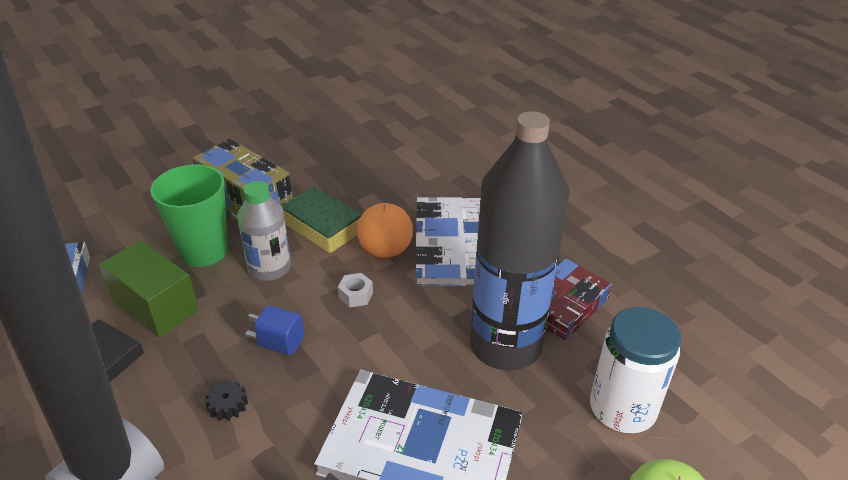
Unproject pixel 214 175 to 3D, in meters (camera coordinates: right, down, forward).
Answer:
(-0.274, -0.084, 0.973)

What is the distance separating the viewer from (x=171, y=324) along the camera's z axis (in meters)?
0.902

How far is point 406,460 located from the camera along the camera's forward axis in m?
0.751

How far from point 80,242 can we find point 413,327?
45.9 centimetres

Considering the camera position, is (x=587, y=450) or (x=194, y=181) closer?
(x=587, y=450)

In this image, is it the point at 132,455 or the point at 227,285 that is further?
the point at 227,285

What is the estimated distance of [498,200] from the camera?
721 mm

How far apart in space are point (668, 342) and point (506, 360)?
0.636ft

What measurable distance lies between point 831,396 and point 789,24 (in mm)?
1022

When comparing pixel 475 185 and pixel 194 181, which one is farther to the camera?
pixel 475 185

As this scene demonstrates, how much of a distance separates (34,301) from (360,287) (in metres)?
0.535

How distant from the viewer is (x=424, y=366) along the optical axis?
869 mm

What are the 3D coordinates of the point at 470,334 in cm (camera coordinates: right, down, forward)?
(5.5, 11.3, 88.7)

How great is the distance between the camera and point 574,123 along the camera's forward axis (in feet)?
4.177

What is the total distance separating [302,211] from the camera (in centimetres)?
103.2

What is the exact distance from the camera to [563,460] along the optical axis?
0.776 m

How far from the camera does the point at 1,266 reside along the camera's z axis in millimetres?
424
